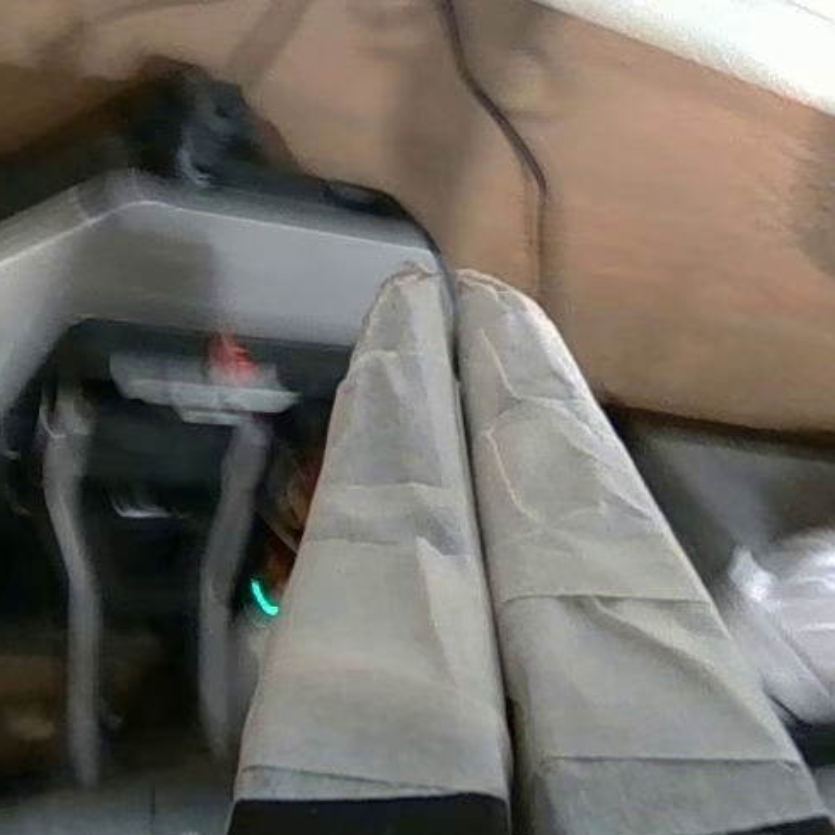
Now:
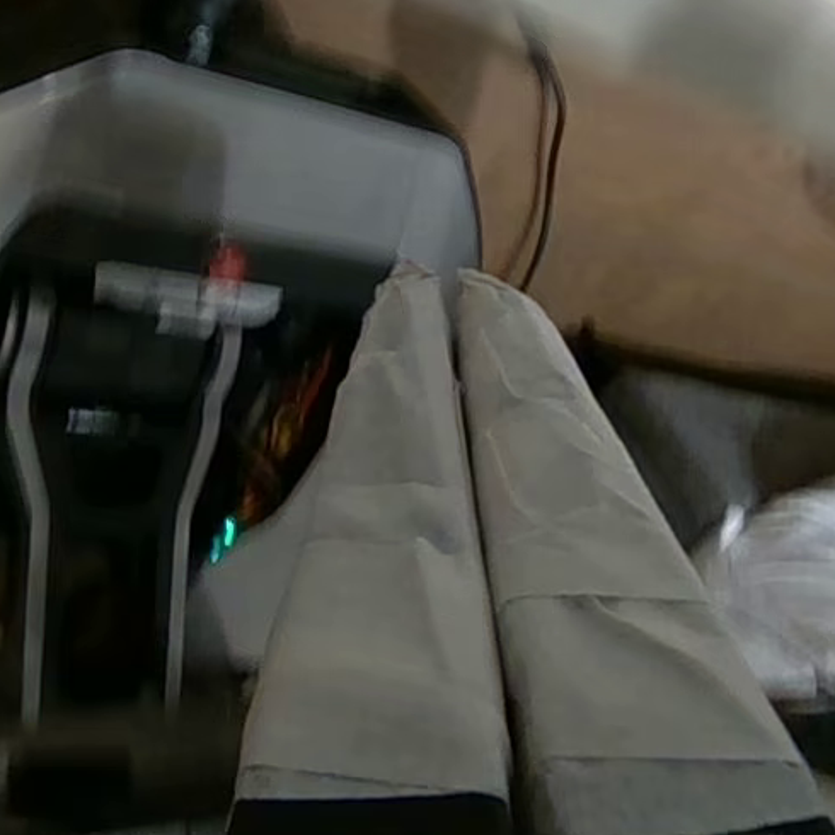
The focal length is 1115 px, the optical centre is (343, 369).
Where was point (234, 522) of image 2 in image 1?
[259, 584]
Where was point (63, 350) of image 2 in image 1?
[101, 445]
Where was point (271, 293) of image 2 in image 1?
[284, 381]
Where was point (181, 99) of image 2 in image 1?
[185, 220]
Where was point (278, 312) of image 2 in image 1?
[292, 398]
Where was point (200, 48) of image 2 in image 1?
[197, 178]
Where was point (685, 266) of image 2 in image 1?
[695, 329]
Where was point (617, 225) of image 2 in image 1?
[622, 296]
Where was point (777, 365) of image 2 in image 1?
[804, 417]
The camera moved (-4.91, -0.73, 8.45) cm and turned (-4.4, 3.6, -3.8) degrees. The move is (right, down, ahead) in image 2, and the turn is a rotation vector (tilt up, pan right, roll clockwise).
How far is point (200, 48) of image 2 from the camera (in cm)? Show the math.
In image 1: (197, 178)
Lens distortion: small
With the camera's turn undone = (197, 178) rotated by (4.4, -3.6, 3.8) degrees = (138, 74)
Disparity in x = 138 − 200 = -62 px
Pixels from centre = 138 − 343 = -205 px
Depth = (focal length × move right − pixels from centre × move ahead) ÷ disparity = (1115 × (-4.91) − (-205) × 8.45) ÷ (-62) = (-5474.65 − (-1732.25)) ÷ (-62) = -3742.4 ÷ (-62) = 60.4 cm
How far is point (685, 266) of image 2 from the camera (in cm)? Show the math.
In image 1: (695, 329)
Lens distortion: small
With the camera's turn undone = (695, 329) rotated by (4.4, -3.6, 3.8) degrees = (626, 265)
Disparity in x = 626 − 685 = -59 px
Pixels from centre = 626 − 343 = 283 px
Depth = (focal length × move right − pixels from centre × move ahead) ÷ disparity = (1115 × (-4.91) − 283 × 8.45) ÷ (-59) = (-5474.65 − 2391.35) ÷ (-59) = -7866 ÷ (-59) = 133.3 cm
